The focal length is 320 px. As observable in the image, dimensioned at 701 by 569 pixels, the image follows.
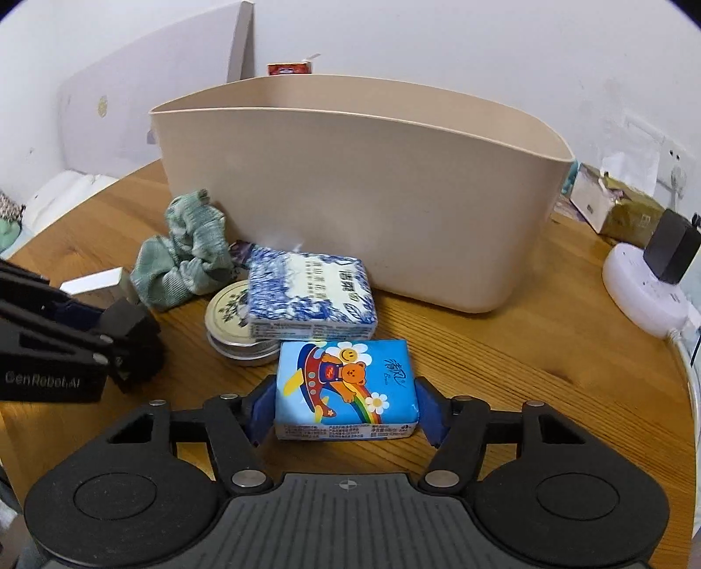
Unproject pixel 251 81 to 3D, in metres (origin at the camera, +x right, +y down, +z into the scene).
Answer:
(-0.103, -0.246, 0.281)

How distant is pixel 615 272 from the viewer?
0.760 feet

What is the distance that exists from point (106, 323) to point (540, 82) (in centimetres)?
64.6

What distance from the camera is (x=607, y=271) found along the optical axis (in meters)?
0.25

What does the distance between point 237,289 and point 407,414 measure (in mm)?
121

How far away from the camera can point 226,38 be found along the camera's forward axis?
516 millimetres

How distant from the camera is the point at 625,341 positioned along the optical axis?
0.20 metres

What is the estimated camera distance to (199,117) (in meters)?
0.15

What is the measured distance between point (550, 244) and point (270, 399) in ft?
1.02

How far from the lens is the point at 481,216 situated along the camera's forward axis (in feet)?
0.48

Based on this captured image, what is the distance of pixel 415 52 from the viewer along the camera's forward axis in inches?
17.78

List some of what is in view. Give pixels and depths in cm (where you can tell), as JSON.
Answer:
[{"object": "blue-and-white tissue pack", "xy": [311, 293], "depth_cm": 16.1}, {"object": "round tin", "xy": [228, 324], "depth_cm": 17.2}, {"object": "white power strip", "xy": [648, 293]}, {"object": "blue cartoon tissue pack", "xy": [345, 389], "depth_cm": 14.5}, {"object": "black adapter", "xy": [673, 244]}, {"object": "green scrunchie", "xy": [189, 258]}]

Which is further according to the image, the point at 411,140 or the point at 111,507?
the point at 411,140

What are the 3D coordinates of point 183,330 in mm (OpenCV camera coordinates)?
(-105, 14, 192)

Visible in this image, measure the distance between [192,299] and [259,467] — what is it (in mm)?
180

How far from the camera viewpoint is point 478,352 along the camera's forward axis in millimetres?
191

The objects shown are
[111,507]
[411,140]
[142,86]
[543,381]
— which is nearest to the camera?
[111,507]

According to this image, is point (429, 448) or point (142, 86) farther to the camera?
point (142, 86)
